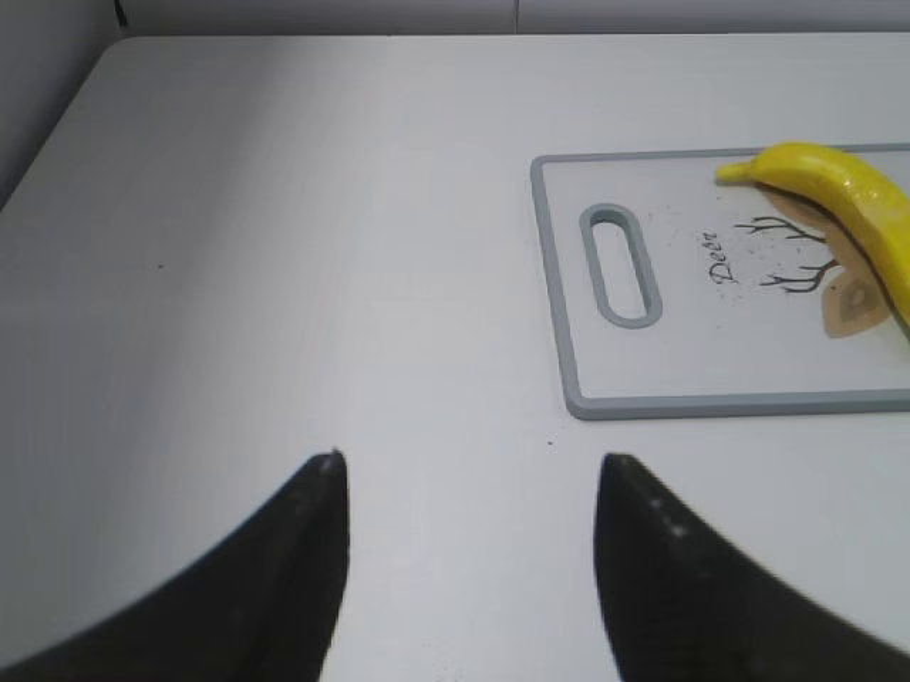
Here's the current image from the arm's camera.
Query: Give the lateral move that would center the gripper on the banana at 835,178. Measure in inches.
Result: 9.6 inches right
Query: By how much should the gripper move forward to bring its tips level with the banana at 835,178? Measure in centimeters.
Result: 36.7 centimeters
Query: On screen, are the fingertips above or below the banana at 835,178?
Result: below
